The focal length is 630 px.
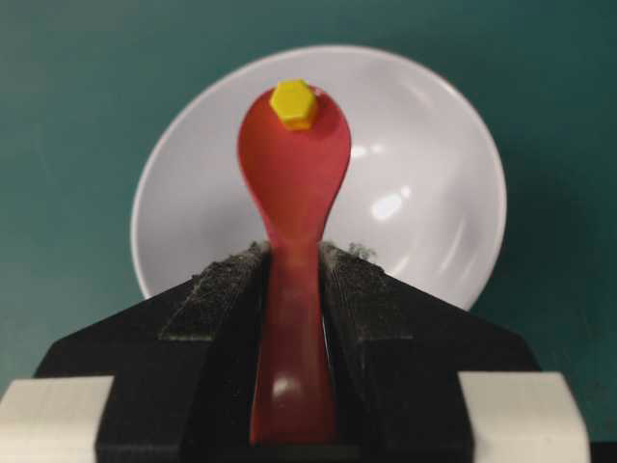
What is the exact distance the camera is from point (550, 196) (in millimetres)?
312

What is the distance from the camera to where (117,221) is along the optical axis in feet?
1.168

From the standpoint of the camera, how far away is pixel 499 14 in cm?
36.1

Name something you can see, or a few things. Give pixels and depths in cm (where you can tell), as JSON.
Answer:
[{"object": "white bowl", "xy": [424, 174], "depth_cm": 29.4}, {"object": "yellow hexagonal prism block", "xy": [294, 105]}, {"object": "pink-red spoon", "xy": [291, 184]}]

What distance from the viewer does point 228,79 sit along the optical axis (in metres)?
0.300

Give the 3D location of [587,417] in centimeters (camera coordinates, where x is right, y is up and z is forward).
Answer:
(12.1, -7.6, 26.7)

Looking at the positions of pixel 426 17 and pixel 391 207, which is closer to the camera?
pixel 391 207

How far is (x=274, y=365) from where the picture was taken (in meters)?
0.150

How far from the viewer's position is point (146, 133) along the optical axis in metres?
0.376

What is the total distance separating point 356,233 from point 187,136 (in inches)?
3.72

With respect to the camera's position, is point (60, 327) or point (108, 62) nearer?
point (60, 327)

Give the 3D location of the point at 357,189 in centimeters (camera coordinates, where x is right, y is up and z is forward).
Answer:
(2.7, 2.6, 31.8)

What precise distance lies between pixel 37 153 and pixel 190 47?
0.116m

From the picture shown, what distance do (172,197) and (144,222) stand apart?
2.2 cm

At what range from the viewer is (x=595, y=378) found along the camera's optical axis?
0.895ft

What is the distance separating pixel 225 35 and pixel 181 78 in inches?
1.56

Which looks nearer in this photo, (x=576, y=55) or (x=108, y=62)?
(x=576, y=55)

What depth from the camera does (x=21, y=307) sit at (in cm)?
34.6
